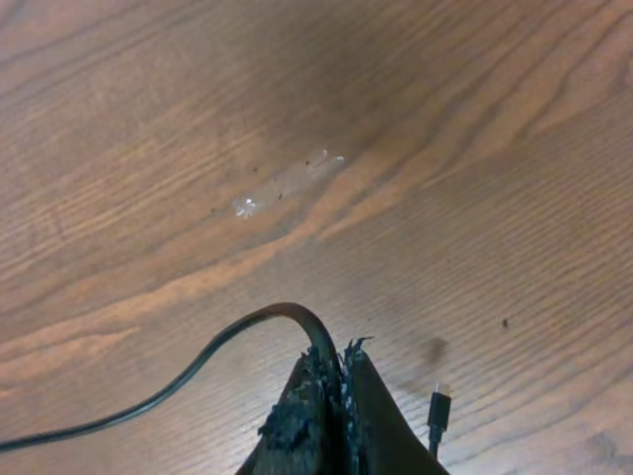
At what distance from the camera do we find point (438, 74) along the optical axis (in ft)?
0.932

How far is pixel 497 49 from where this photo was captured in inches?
11.03

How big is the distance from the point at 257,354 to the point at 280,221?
0.090 metres

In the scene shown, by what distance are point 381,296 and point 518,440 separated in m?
0.121

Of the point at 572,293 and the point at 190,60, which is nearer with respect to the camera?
the point at 572,293

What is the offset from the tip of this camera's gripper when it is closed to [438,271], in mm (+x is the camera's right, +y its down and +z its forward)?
(77, -13, 180)

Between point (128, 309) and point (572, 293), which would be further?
point (128, 309)

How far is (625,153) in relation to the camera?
26.4 cm

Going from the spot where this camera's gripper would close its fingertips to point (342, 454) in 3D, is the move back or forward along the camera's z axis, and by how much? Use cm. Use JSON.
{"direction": "back", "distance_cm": 3.4}

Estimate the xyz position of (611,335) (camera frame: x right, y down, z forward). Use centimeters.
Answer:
(18.1, 6.0, 25.8)

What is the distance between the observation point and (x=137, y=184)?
0.307 m

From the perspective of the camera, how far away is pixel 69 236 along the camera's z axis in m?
0.312

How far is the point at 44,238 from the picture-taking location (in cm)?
31.4

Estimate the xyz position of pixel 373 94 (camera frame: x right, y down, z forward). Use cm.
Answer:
(3.9, -9.7, 28.9)

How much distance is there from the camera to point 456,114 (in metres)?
0.280

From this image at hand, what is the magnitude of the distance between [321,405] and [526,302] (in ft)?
0.764

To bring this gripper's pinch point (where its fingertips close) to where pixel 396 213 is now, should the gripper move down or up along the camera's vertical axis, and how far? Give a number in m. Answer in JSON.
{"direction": "up", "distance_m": 0.050}

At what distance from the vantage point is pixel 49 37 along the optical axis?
1.073 feet

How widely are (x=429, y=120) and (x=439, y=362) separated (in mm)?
157

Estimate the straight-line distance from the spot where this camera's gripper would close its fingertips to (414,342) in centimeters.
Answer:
19.1

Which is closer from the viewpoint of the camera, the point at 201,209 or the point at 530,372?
the point at 530,372

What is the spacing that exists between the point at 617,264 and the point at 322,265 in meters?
0.185

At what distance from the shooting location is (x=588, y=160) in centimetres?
26.7

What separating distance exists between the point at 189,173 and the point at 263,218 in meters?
0.063

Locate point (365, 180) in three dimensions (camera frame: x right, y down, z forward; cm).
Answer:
(3.3, -3.8, 28.5)
